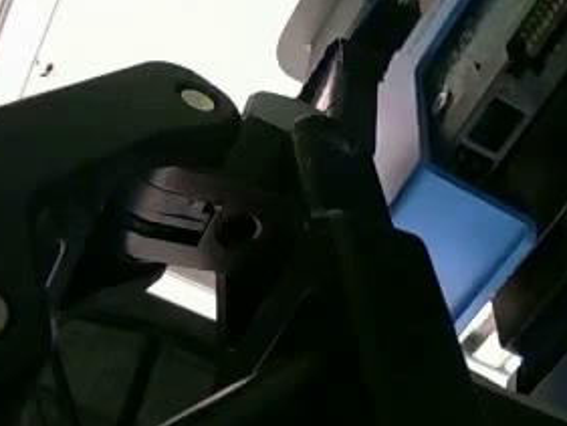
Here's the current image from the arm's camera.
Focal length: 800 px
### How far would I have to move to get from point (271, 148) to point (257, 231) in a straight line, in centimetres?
Just about 1.5 cm.

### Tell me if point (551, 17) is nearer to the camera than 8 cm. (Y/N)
N

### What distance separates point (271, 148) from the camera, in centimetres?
Depth: 11.7 cm.

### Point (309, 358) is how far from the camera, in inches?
Looks like 3.3 in.

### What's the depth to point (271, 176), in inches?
4.5 in or so.

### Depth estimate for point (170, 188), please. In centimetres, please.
About 10.5 cm from the camera.

